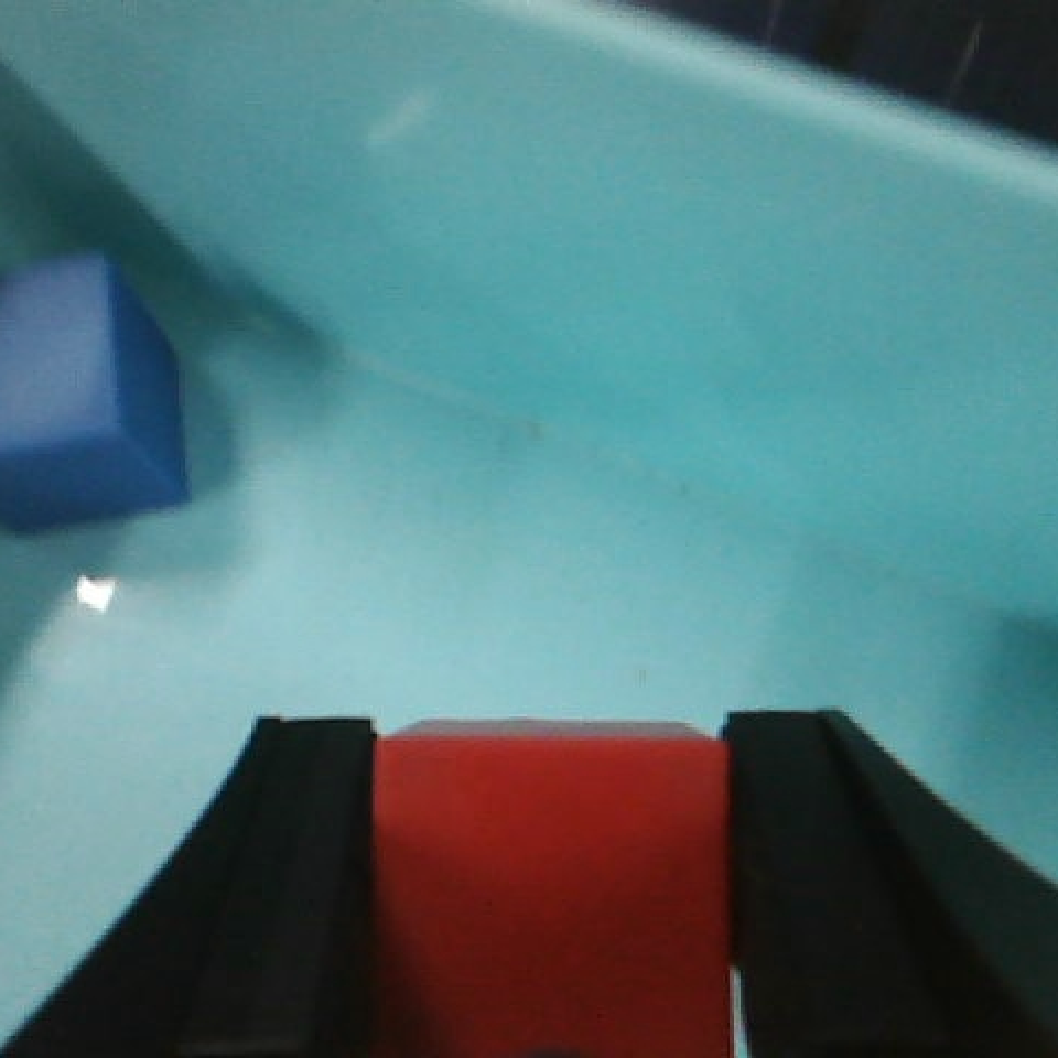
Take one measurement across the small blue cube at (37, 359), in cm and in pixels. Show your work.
Real size ~ 4.9 cm
Opposite edges: (22, 269), (67, 523)
Size in the image = sqrt((67 - 22)**2 + (523 - 269)**2) = 258 px
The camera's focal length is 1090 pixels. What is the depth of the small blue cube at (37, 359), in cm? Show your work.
Distance from the camera = focal length * real size / size in the image = 1090 * 4.9 / 258 = 20.7 cm
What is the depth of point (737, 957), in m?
0.093
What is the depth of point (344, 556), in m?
0.223
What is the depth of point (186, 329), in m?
0.236
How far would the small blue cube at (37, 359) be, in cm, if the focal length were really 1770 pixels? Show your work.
Distance from the camera = focal length * real size / size in the image = 1770 * 4.9 / 258 = 33.6 cm
